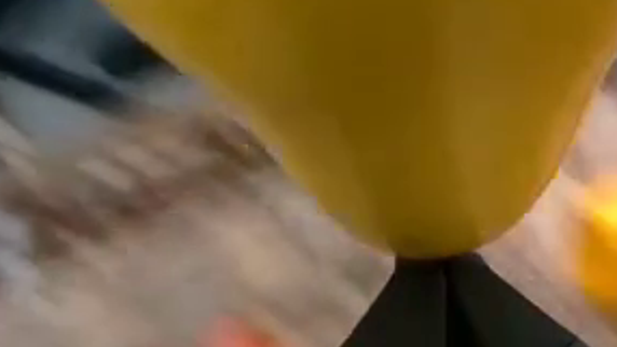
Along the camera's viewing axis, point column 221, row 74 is 8.2 cm out.
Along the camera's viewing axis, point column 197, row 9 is 7.3 cm out.
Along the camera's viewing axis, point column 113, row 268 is 43.9 cm out.
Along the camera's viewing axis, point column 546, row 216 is 50.8 cm out.
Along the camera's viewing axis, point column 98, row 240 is 43.1 cm out.
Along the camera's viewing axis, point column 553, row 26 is 7.1 cm out.
